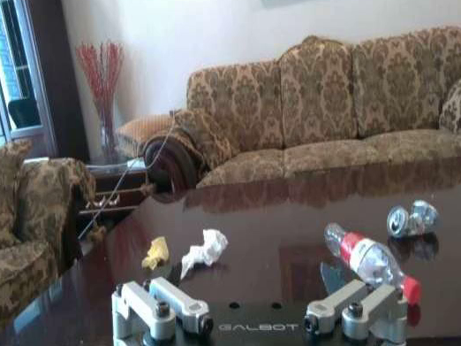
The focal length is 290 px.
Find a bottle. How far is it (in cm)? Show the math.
Position in the image: (369, 258)
Edges: (325, 239), (420, 287)
Span in the image = √((420 - 325)² + (287 - 239)²) = 106 px
Actual span ≈ 20.7 cm
Distance from the camera = focal length × actual span / span in the image = 290 × 20.7 / 106 = 56.6 cm
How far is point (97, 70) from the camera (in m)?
2.498
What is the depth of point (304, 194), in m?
1.005
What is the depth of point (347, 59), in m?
2.078
